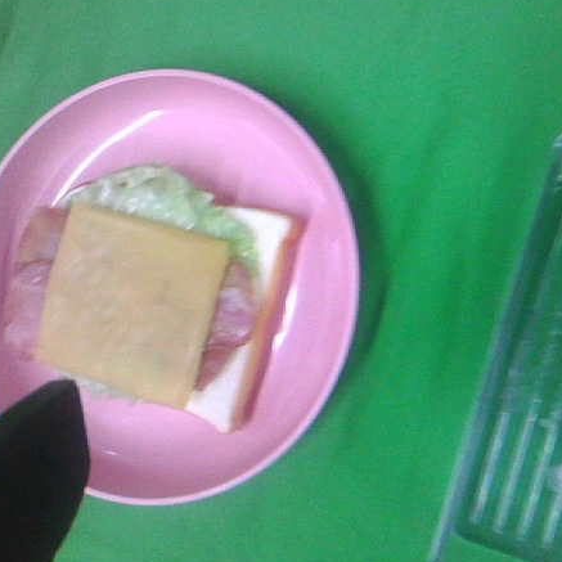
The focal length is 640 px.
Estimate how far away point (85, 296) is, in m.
0.319
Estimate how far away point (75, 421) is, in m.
0.117
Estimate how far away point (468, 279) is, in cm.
31.6
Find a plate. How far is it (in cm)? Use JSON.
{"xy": [198, 122], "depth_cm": 34.3}
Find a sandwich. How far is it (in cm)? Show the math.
Pixel: (147, 288)
Edges: (19, 242), (273, 324)
Size in the image = sqrt((273 - 19)^2 + (324 - 242)^2) = 267 px
True size ≈ 13.8 cm
Depth = focal length * true size / size in the image = 640 * 13.8 / 267 = 33.1 cm
